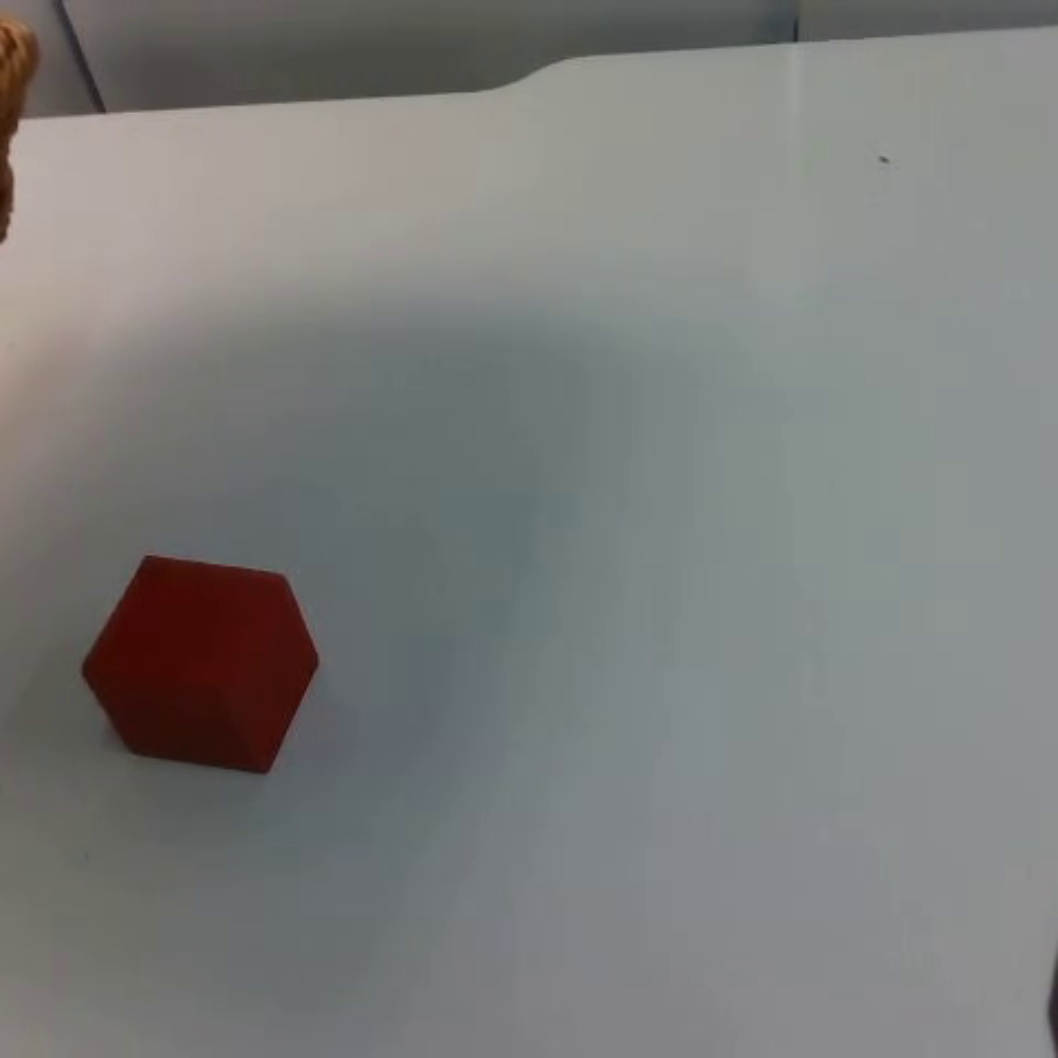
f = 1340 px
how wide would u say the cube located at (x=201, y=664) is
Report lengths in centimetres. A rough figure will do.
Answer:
7
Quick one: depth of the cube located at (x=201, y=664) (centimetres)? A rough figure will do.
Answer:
42
